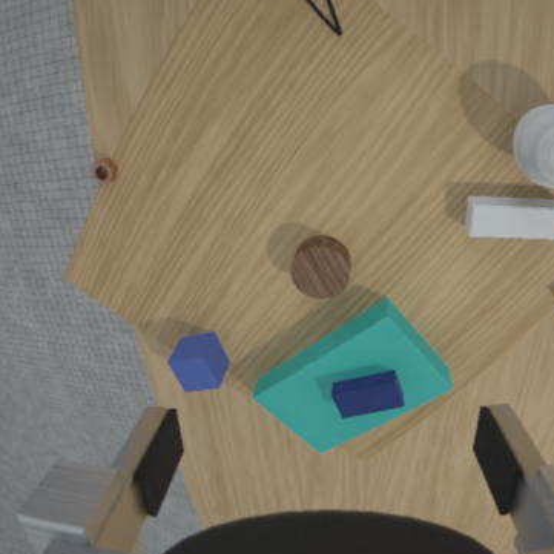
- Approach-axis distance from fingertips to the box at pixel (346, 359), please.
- That'd be 236 mm.
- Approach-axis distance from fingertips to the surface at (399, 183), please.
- That'd be 228 mm.
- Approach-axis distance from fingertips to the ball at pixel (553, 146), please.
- That'd be 155 mm.
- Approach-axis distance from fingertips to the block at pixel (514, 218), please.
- That'd be 203 mm.
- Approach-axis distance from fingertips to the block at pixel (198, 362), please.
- That'd be 242 mm.
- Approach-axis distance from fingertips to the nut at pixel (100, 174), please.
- That'd be 245 mm.
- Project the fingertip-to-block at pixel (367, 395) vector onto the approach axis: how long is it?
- 224 mm from the fingertips.
